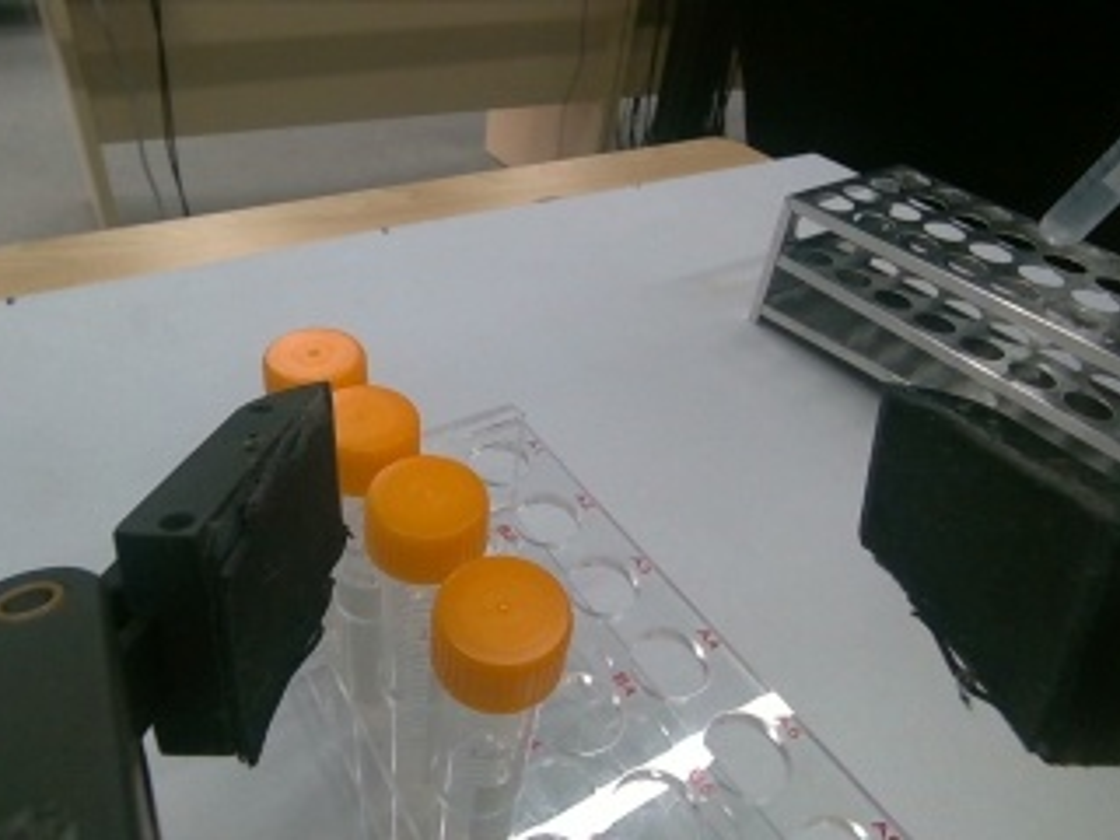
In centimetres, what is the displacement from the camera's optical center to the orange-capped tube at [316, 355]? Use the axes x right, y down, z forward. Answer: (-4.2, -1.3, 15.4)
